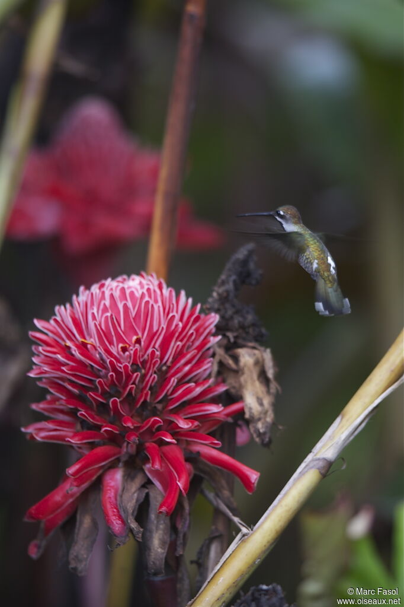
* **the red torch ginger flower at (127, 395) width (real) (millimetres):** 157
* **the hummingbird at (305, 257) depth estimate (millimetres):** 705
